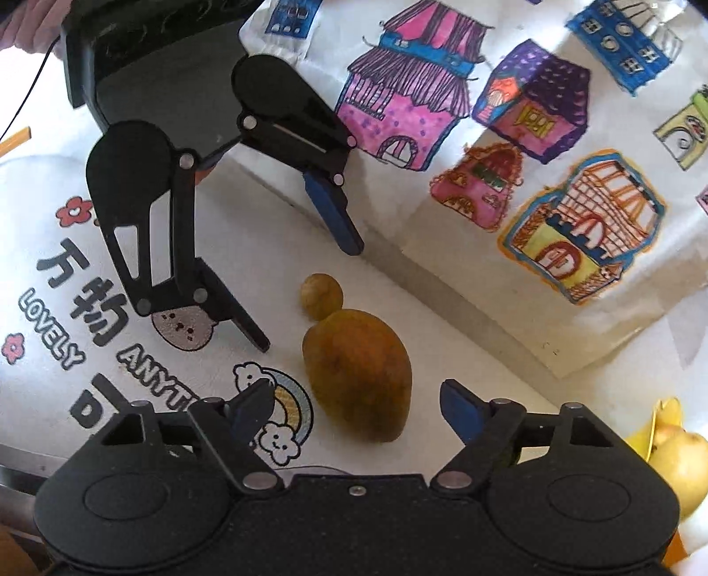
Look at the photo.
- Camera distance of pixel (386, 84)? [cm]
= 16.5
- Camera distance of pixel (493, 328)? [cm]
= 24.2
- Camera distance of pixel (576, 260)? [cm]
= 17.7
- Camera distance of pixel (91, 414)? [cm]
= 11.6
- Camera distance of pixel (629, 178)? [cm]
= 13.2
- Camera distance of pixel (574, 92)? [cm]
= 12.0
